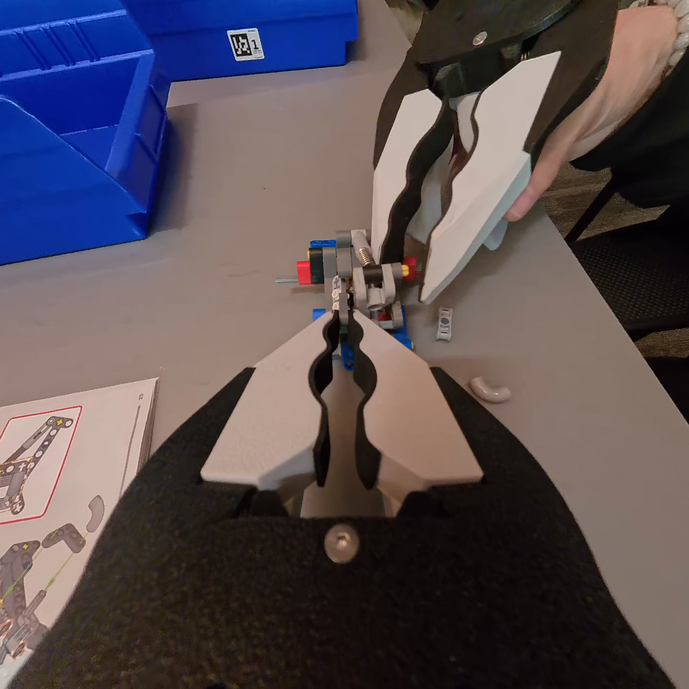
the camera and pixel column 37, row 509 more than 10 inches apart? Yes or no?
no
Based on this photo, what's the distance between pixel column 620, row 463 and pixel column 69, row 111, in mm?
540 millimeters
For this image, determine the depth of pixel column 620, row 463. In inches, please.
6 inches
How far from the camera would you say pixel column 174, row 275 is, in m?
0.22 meters
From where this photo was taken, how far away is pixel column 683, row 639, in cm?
11 centimeters
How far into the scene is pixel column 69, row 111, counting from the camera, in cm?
30 centimeters
